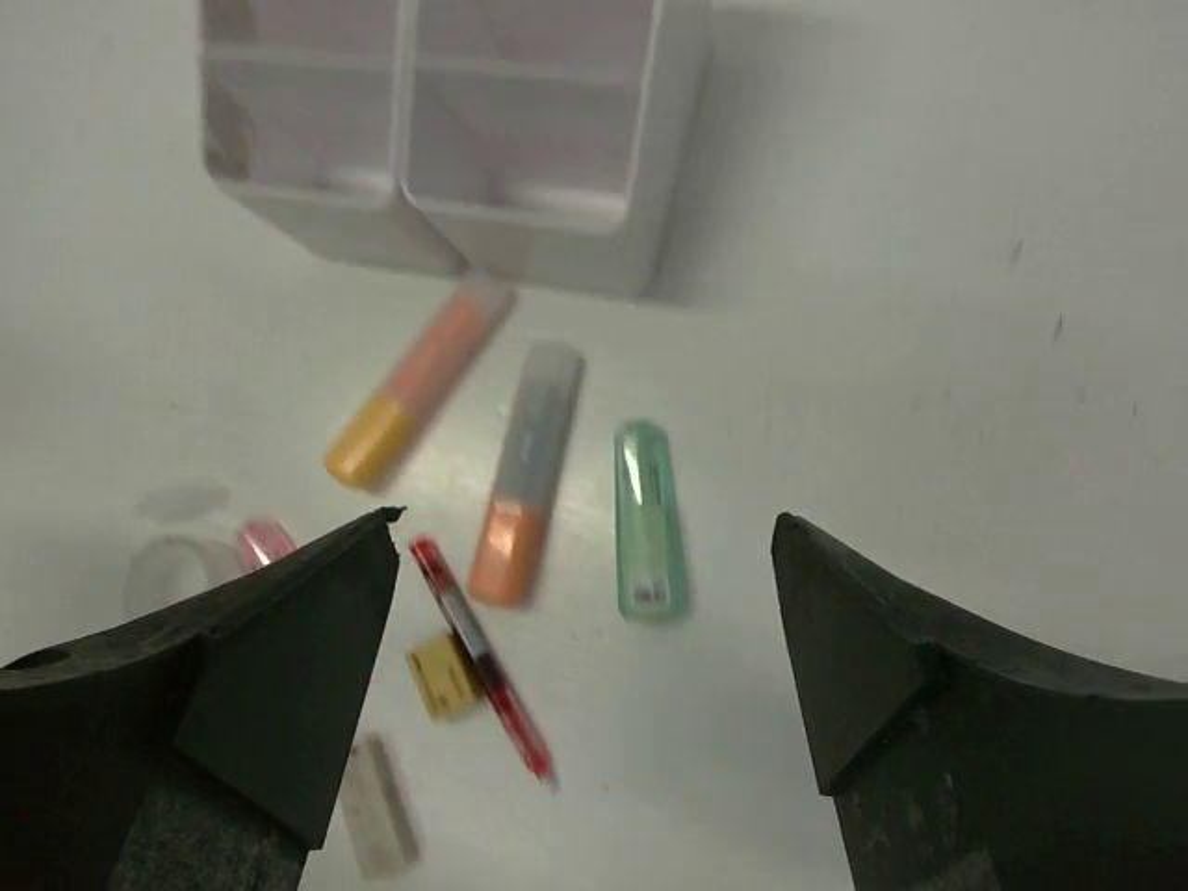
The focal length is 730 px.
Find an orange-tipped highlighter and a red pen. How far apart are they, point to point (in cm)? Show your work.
Orange-tipped highlighter: pixel (509, 548), depth ~ 30.8 cm
Red pen: pixel (427, 555), depth ~ 32.5 cm
Difference in the image plane ~ 3.9 cm
Depth difference = 32.5 - 30.8 = 1.7 cm
Straight-line distance = sqrt(difference in the image plane**2 + depth difference**2) = sqrt(3.9**2 + 1.7**2) = 4.3 cm
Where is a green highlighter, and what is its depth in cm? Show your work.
Pixel: (654, 583)
Opposite edges: (646, 421), (654, 620)
Size in the image = sqrt((654 - 646)**2 + (620 - 421)**2) = 199 px
Actual size ~ 8.3 cm
Distance = focal length * actual size / size in the image = 730 * 8.3 / 199 = 30.4 cm
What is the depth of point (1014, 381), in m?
0.30
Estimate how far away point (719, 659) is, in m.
0.30
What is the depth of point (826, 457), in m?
0.31
